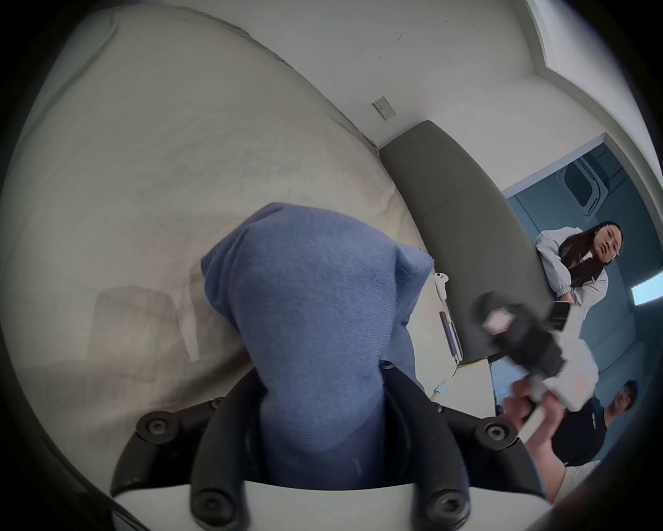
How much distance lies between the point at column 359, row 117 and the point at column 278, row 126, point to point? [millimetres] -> 1199
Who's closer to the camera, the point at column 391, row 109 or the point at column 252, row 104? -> point at column 252, row 104
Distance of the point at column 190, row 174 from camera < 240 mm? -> yes
